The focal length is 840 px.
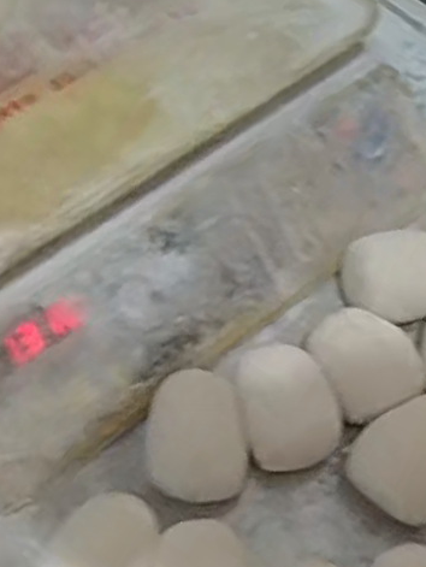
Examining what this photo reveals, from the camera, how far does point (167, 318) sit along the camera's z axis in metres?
0.46

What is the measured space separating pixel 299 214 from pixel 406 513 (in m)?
0.17

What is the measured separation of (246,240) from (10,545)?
20.6 cm

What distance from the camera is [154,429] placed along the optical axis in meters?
0.45

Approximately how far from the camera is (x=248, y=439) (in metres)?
0.44

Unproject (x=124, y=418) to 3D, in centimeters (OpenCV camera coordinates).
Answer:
(-4.9, 7.4, 46.0)

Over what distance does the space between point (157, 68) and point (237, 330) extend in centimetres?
15.6

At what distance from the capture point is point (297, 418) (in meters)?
0.44

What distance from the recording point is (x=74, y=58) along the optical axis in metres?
0.47

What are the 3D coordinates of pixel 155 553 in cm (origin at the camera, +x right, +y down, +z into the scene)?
(-2.7, 12.8, 40.3)

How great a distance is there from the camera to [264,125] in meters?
0.47

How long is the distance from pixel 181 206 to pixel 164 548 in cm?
17.6

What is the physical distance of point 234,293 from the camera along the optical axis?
476mm

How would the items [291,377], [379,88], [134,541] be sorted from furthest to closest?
[379,88]
[291,377]
[134,541]

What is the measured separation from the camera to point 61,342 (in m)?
0.44

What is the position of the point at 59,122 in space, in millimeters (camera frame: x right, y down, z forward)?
(-84, -88, 453)

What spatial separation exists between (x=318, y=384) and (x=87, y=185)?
0.520 ft

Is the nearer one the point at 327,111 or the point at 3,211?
the point at 3,211

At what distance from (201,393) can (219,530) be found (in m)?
0.07

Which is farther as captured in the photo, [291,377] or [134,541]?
[291,377]

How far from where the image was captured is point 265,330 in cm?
50.2

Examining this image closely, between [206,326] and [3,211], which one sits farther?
[206,326]

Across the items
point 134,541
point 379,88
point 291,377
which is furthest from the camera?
point 379,88
